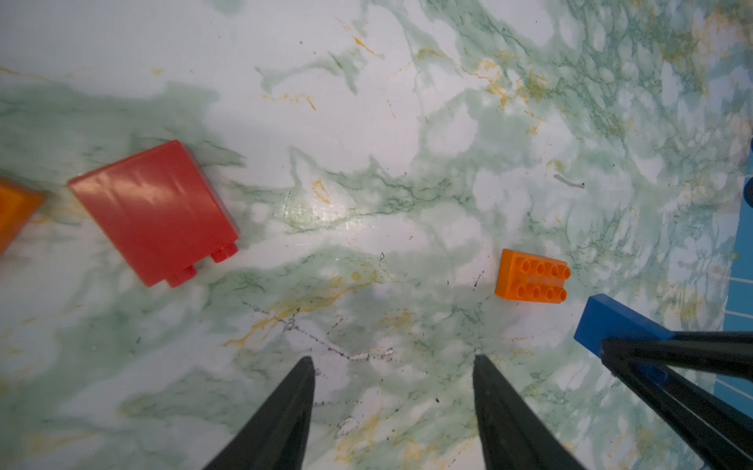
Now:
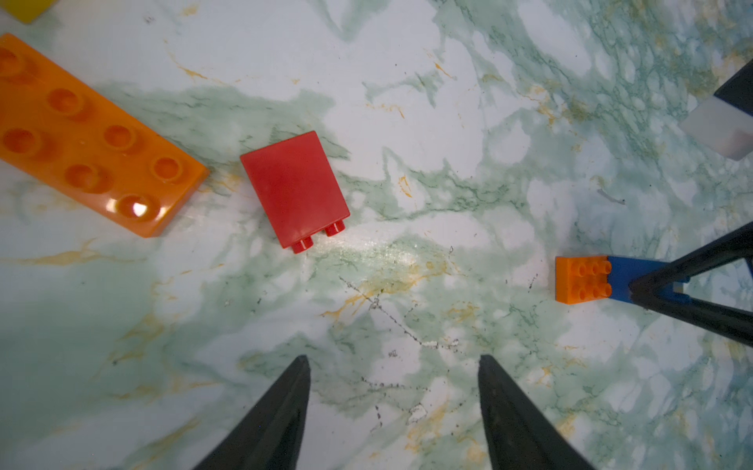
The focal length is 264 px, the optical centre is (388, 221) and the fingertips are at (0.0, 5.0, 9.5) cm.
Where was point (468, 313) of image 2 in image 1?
[403, 320]
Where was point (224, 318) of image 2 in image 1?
[93, 365]
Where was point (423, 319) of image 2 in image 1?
[351, 332]
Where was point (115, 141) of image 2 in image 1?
out of view
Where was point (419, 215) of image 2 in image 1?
[340, 223]
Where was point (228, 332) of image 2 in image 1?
[100, 379]
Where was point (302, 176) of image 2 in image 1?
[165, 198]
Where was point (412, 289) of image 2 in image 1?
[336, 303]
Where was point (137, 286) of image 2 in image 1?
out of view
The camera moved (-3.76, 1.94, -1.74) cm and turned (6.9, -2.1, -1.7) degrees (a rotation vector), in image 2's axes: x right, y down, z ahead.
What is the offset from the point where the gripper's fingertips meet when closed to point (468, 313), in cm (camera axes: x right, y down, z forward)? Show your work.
In image 1: (403, 320)
Lens distortion: small
Without the rotation = (403, 320) rotated by (-6.9, 2.1, 1.7) degrees = (410, 359)
Parallax in x = 410 - 468 = -58 px
Pixels from centre = 410 - 388 = 22 px
Depth = (focal length * move right - pixels from centre * move ahead) / parallax = (264 * (-3.76) - 22 * (-1.74)) / (-58) = (-992.64 - (-38.28)) / (-58) = -954.36 / (-58) = 16.5 cm
Right of the camera ≈ 5.0 cm
Down from the camera ≈ 5.4 cm
From the fingertips = (right, down, depth) - fingertips = (5.0, 5.4, 16.5) - (0.0, 5.0, 9.5) = (5.0, 0.4, 7.0) cm
Between the fingers? no
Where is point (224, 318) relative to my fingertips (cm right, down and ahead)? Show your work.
In image 1: (93, 365)
Lens distortion: small
Without the rotation = (93, 365) rotated by (-6.9, 2.1, 1.7) degrees = (89, 393)
Parallax in x = 89 - 224 = -135 px
Pixels from centre = 89 - 388 = -299 px
Depth = (focal length * move right - pixels from centre * move ahead) / parallax = (264 * (-3.76) - (-299) * (-1.74)) / (-135) = (-992.64 - 520.26) / (-135) = -1512.9 / (-135) = 11.2 cm
Right of the camera ≈ -7.0 cm
Down from the camera ≈ 3.9 cm
From the fingertips = (right, down, depth) - fingertips = (-7.0, 3.9, 11.2) - (0.0, 5.0, 9.5) = (-7.0, -1.1, 1.7) cm
Between the fingers? no
